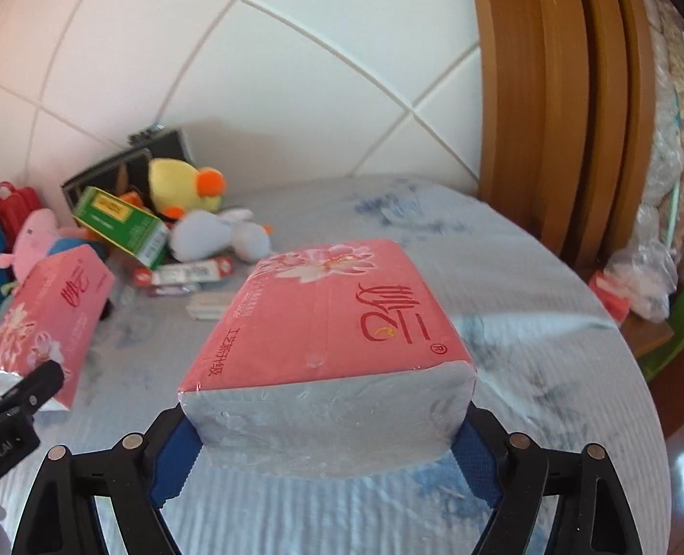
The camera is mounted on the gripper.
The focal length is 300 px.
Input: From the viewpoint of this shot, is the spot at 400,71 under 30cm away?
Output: Nope
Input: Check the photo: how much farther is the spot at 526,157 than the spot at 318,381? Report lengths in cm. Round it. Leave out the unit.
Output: 40
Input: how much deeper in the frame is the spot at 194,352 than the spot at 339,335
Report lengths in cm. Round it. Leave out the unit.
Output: 17
